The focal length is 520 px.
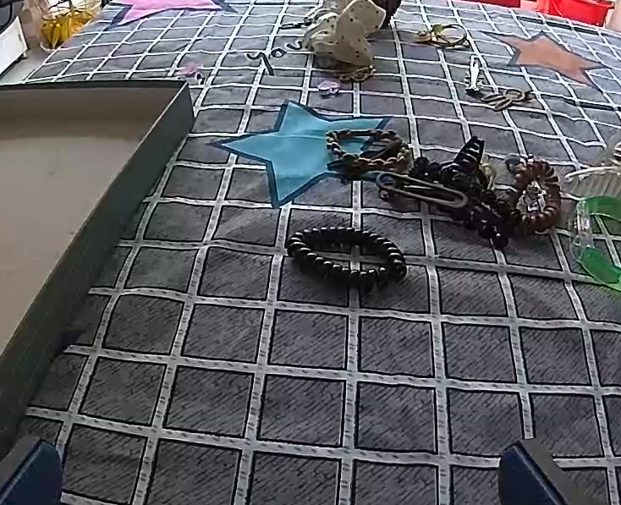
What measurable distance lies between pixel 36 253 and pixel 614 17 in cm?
226.0

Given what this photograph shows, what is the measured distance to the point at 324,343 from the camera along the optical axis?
0.833ft

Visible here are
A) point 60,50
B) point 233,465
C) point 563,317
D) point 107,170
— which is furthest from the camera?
point 60,50

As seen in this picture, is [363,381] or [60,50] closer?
[363,381]

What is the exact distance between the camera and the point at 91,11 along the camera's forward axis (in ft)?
6.232

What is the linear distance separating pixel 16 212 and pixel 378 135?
265mm

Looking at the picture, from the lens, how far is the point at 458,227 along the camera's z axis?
0.315m

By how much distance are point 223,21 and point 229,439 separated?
1.636 ft

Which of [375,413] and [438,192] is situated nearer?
[375,413]

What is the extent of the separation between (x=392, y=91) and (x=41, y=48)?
2.048m

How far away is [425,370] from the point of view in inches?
9.58

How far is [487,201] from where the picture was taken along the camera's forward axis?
312 mm

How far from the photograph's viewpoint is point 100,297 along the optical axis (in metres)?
0.273

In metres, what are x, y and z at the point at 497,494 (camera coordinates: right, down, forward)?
(0.082, 0.102, 0.198)

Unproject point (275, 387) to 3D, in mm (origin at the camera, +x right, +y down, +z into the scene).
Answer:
(-16, 63, 236)

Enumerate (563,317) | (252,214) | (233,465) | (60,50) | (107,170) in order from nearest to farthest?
(233,465)
(563,317)
(252,214)
(107,170)
(60,50)

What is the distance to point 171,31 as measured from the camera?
54.4 cm

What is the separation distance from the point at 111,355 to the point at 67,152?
198 millimetres

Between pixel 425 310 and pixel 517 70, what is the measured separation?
34.0cm

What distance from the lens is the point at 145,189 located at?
1.064 feet

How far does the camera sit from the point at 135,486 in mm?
199

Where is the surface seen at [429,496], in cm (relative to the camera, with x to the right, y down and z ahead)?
(5.1, 10.2, 19.9)

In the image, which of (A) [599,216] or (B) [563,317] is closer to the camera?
(B) [563,317]
